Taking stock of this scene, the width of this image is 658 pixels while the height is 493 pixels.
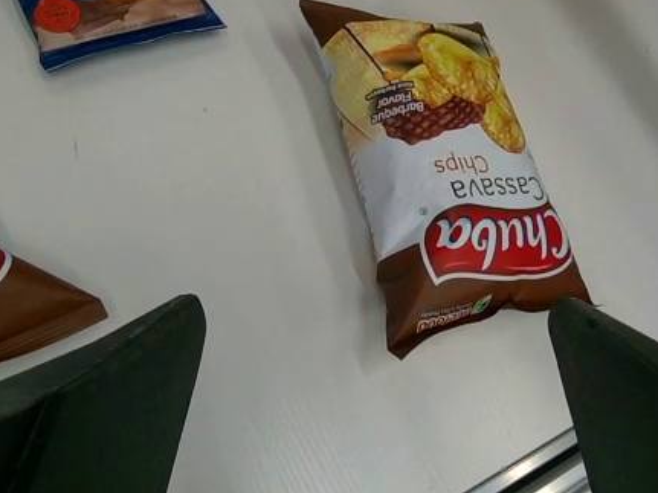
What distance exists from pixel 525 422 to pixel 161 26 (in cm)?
39.7

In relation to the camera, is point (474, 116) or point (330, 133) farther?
point (330, 133)

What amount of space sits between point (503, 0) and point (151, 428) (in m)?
0.599

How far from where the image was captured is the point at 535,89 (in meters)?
0.557

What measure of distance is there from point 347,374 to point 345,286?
0.063 meters

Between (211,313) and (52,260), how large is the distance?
0.102 metres

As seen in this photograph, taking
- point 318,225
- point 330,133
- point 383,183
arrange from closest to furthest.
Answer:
point 383,183 < point 318,225 < point 330,133

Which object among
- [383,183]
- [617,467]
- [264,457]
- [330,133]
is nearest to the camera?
[617,467]

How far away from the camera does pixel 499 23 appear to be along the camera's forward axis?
0.582 metres

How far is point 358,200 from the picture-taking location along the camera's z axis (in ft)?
1.506

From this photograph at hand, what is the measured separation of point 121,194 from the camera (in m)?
0.416

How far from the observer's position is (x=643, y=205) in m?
0.533

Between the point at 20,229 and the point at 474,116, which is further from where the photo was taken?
the point at 474,116

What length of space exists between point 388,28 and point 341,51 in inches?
1.53

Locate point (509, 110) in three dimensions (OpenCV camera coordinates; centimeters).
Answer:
(13.9, -10.5, 44.5)

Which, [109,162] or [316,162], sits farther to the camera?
[316,162]

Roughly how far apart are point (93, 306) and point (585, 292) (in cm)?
33.6

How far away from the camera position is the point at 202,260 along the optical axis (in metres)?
0.411

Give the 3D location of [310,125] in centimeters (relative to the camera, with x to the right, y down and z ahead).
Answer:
(-1.4, -9.6, 47.6)

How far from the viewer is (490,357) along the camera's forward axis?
43.3cm

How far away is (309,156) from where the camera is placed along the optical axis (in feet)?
1.524

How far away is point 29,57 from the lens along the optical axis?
44.0 centimetres

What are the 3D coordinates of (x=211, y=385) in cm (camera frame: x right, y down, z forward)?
(-7.2, 8.6, 38.0)
